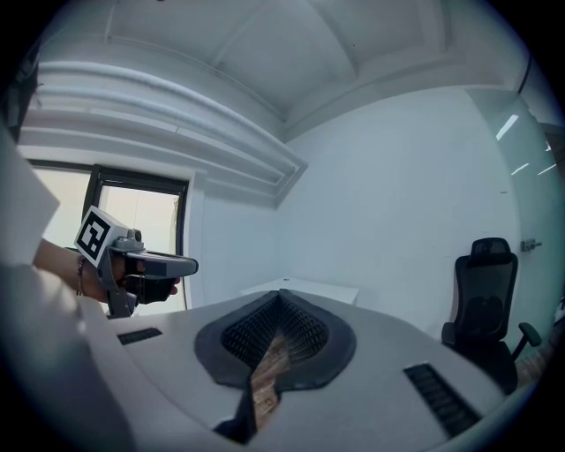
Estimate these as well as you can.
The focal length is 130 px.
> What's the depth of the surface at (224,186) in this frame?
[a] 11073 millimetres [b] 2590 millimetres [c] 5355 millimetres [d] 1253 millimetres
d
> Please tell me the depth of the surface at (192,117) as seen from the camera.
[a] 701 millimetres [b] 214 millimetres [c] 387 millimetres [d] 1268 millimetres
a
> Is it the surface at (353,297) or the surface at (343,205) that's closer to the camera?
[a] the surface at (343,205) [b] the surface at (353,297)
b
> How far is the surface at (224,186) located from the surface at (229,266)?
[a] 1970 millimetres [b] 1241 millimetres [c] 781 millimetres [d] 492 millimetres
c
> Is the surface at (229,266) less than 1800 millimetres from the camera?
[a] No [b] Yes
b
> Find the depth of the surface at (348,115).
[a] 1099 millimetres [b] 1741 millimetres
a
